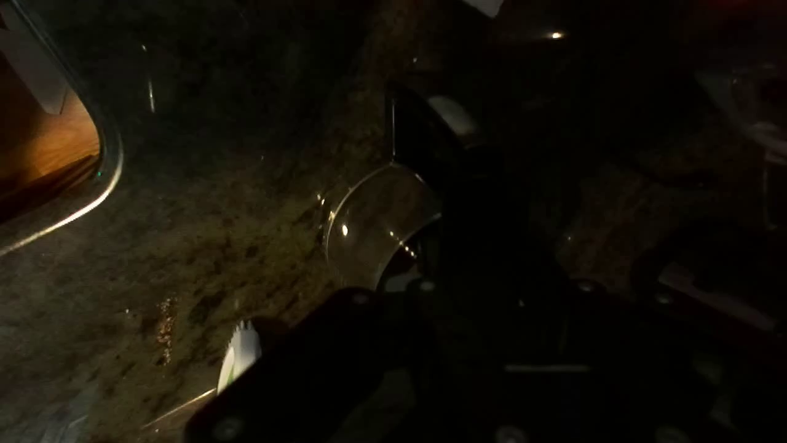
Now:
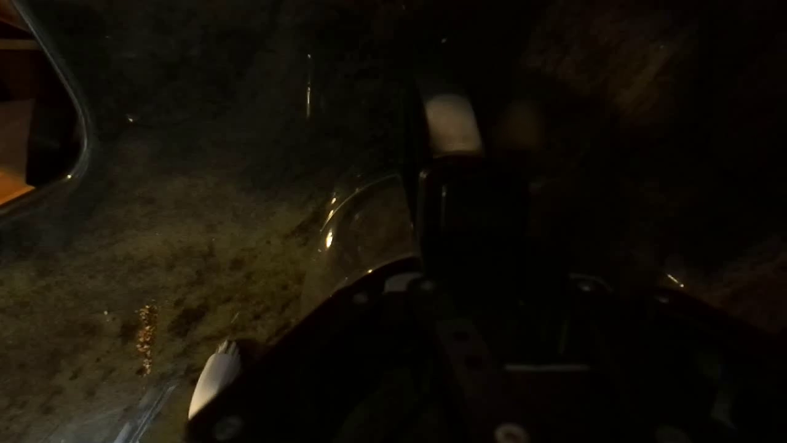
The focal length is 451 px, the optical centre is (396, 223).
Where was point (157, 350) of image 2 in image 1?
[176, 339]
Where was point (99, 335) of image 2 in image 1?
[119, 333]
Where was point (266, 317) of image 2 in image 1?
[276, 295]
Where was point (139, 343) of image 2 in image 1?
[159, 335]
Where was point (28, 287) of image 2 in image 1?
[46, 297]
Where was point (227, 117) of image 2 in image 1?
[243, 126]
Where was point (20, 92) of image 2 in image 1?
out of view
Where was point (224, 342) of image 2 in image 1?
[240, 322]
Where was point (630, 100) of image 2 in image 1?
[540, 100]
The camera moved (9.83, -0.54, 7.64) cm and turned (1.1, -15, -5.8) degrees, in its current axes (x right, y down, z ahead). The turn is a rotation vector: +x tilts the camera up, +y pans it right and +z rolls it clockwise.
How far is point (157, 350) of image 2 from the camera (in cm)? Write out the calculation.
Same point in image 1: (176, 339)
Lens distortion: small
Without the rotation = (176, 339) rotated by (-1.1, 15, 5.8) degrees = (298, 322)
Disparity in x = 298 - 157 = 141 px
Pixels from centre = 298 - 396 = -98 px
Depth = (focal length * move right - pixels from centre * move ahead) / disparity = (451 * 9.83 - (-98) * 7.64) / 141 = (4433.33 - (-748.72)) / 141 = 5182.05 / 141 = 36.8 cm
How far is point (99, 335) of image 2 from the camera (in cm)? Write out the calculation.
Same point in image 1: (119, 333)
Lens distortion: small
Without the rotation = (119, 333) rotated by (-1.1, 15, 5.8) degrees = (252, 309)
Disparity in x = 252 - 99 = 153 px
Pixels from centre = 252 - 396 = -144 px
Depth = (focal length * move right - pixels from centre * move ahead) / disparity = (451 * 9.83 - (-144) * 7.64) / 153 = (4433.33 - (-1100.16)) / 153 = 5533.49 / 153 = 36.2 cm
